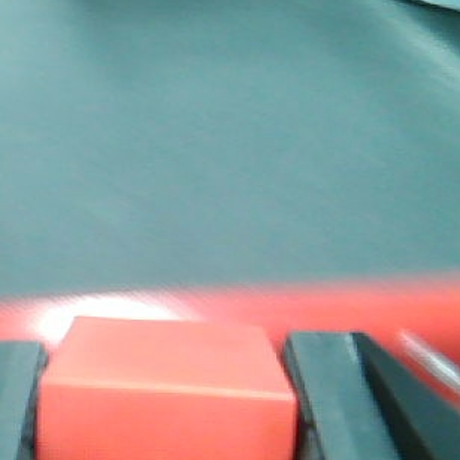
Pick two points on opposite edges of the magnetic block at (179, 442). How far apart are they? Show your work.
True size ≈ 3.1 cm
Opposite edges: (36, 442), (293, 442)
Apparent size = 293 − 36 = 257 px
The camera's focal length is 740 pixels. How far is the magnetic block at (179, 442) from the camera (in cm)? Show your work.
Depth = focal length × true size / apparent size = 740 × 3.1 / 257 = 8.9 cm
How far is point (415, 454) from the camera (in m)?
0.08
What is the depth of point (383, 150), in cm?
66.5
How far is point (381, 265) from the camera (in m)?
0.53
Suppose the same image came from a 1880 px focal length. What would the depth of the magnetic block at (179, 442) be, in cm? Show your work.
Depth = focal length × true size / apparent size = 1880 × 3.1 / 257 = 22.7 cm
